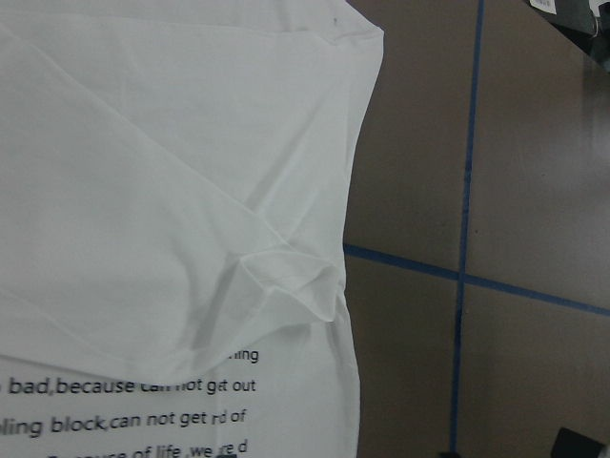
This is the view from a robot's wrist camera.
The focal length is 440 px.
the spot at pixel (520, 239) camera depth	21.9 inches
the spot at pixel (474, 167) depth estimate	20.4 inches
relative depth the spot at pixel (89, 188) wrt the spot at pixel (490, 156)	-9.8 inches
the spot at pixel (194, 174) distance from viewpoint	12.9 inches
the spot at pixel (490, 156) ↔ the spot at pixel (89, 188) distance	17.6 inches
